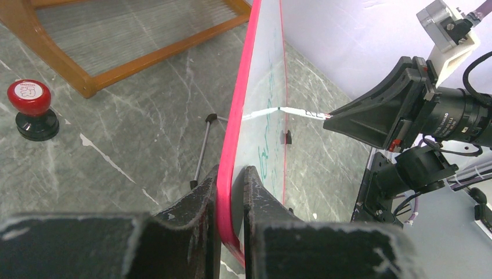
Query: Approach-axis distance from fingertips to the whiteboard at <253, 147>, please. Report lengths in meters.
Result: 0.014
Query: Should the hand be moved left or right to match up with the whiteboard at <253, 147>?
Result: right
